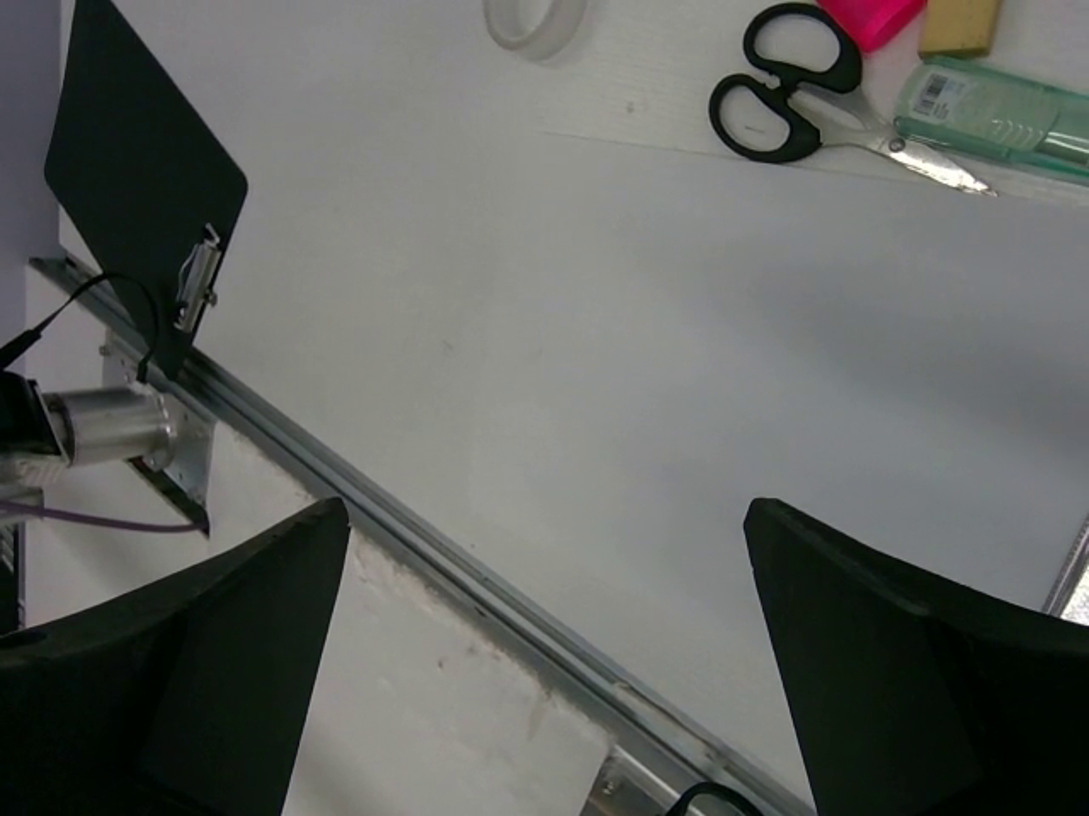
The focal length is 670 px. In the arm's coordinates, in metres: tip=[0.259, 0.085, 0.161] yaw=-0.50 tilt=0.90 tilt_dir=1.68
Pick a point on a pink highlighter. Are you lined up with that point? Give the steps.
Pink highlighter: pixel (863, 29)
Going straight down, the gripper lands at: (781, 417)
Gap right in the picture ≈ 0.028 m
Gap up in the picture ≈ 0.147 m
Picture right, in the arm's axes = (cos(yaw), sin(yaw)) = (cos(-0.50), sin(-0.50)) = (0.878, -0.479)
Picture up, in the arm's axes = (-sin(yaw), cos(yaw)) = (0.479, 0.878)
Move = gap right * picture right + gap up * picture up = 0.028 * (0.878, -0.479) + 0.147 * (0.479, 0.878) = (0.095, 0.116) m
Target = tip + move = (0.259, 0.085) + (0.095, 0.116) = (0.354, 0.201) m
Length of the move = sqrt(0.095^2 + 0.116^2) = 0.150 m
Lined up (within 0.02 m)? 0.150 >= 0.02, so no
